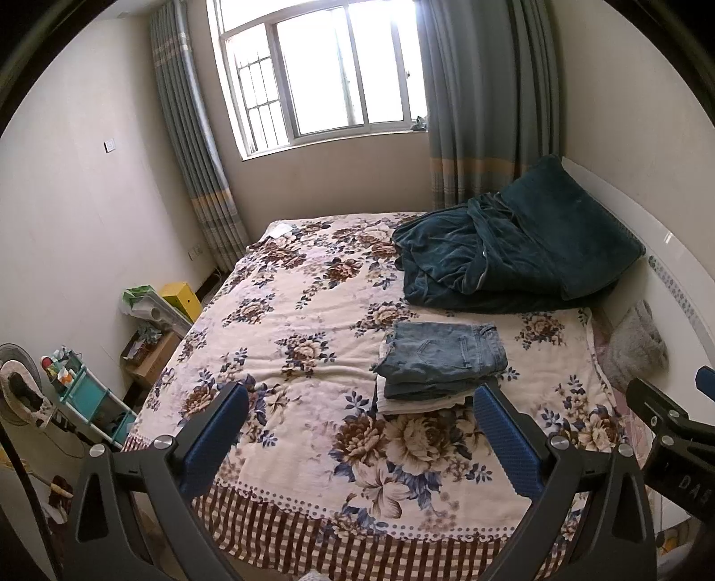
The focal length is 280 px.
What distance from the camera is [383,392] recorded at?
25.37 inches

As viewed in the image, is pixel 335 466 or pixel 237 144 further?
pixel 237 144

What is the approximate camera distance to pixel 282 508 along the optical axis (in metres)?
0.505

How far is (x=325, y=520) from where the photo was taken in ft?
1.572

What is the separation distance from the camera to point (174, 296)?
1.565 m

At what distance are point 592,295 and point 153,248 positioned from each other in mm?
2627

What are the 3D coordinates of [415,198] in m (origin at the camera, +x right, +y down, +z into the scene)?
(0.371, -0.683, 1.669)

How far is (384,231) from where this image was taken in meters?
1.406

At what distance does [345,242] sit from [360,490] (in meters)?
1.134

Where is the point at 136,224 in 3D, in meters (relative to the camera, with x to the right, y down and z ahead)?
(-1.571, -0.561, 1.397)

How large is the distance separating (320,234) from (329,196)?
448 mm

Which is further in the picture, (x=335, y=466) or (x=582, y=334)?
(x=582, y=334)

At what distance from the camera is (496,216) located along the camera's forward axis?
103.6 cm

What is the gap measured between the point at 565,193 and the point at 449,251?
1.925 ft

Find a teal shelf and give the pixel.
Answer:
(94,398)

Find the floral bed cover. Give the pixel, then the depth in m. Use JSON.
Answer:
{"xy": [286, 322], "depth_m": 1.014}

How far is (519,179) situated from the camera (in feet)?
3.348

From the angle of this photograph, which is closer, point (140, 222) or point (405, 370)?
point (405, 370)

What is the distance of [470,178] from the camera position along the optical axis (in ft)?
4.794
